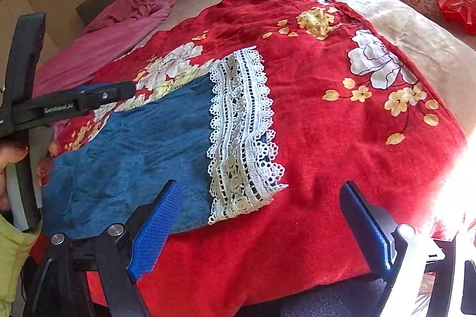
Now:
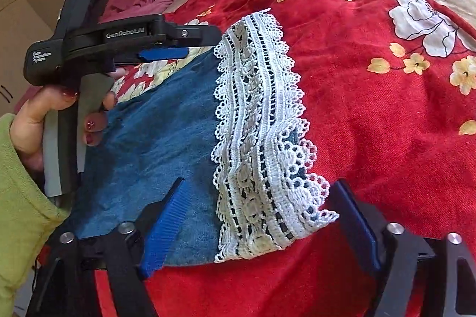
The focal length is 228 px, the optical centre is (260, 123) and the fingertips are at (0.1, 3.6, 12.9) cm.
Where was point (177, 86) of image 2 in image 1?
[178, 101]
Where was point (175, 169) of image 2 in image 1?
[178, 164]
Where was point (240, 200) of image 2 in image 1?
[227, 179]
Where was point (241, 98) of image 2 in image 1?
[230, 114]
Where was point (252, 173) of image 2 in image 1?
[236, 161]
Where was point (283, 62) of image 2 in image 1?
[262, 90]
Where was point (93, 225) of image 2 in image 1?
[98, 211]
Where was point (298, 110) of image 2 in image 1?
[268, 123]
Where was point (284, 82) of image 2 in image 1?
[261, 105]
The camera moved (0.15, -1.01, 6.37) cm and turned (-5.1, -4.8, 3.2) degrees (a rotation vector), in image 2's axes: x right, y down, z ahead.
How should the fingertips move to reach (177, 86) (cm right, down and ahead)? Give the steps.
In image 1: (178, 101)
Lens distortion: small
With the camera's turn undone = (178, 101) rotated by (5.1, 4.8, -3.2) degrees = (197, 85)
Disparity in x = 197 - 177 = 20 px
Pixels from centre = 197 - 260 = -63 px
Depth = (focal length * move right - pixels from centre * move ahead) / disparity = (228 * 0.15 - (-63) * 6.37) / 20 = (34.2 - (-401.31)) / 20 = 435.51 / 20 = 21.8 cm
Right of the camera: about -8.4 cm
Down from the camera: about -3.8 cm
Offset = (right, down, depth) - fingertips = (-8.4, -3.8, 21.8) - (0.1, 3.6, 12.9) = (-8.5, -7.4, 8.9) cm
If I closed now, would that point be between the fingertips? no
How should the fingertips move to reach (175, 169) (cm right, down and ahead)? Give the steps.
In image 1: (178, 164)
Lens distortion: too large to triangulate
Depth by eye: about 16.3 cm
Right of the camera: about -6.5 cm
Down from the camera: about 3.5 cm
Offset = (right, down, depth) - fingertips = (-6.5, 3.5, 16.3) - (0.1, 3.6, 12.9) = (-6.6, -0.1, 3.4) cm
If I closed now, would that point be between the fingertips? no
